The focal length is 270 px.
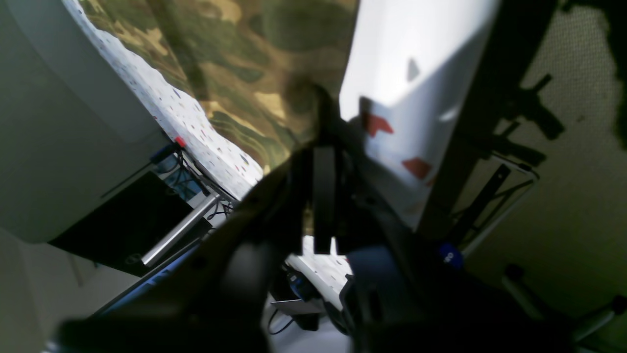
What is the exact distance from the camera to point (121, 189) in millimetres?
763

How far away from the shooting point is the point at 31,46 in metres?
0.536

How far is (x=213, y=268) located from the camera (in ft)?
0.200

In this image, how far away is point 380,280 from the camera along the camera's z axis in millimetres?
72

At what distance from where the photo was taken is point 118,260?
1123 mm

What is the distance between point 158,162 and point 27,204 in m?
0.293

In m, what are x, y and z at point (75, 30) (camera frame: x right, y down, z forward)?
(-0.535, -0.327, 0.573)

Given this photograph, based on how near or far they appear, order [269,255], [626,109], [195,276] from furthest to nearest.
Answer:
1. [626,109]
2. [269,255]
3. [195,276]

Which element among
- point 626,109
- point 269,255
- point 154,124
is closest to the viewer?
point 269,255

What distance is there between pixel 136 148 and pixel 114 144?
0.053m

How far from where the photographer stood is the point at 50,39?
0.551 metres

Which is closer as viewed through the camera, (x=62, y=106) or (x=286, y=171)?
(x=286, y=171)

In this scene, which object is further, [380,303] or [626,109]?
[626,109]

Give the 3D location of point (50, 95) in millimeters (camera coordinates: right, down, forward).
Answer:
(-604, -188, 588)

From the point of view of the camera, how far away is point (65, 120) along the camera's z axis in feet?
2.043

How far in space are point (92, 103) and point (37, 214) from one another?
301 mm

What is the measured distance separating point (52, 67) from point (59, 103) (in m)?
0.079

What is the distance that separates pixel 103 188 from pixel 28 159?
16.6 cm

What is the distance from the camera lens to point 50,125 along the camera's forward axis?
1.979 ft

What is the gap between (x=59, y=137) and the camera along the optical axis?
2.044ft

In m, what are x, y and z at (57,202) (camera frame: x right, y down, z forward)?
(-0.658, 0.059, 0.659)

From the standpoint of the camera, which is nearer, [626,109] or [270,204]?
[270,204]
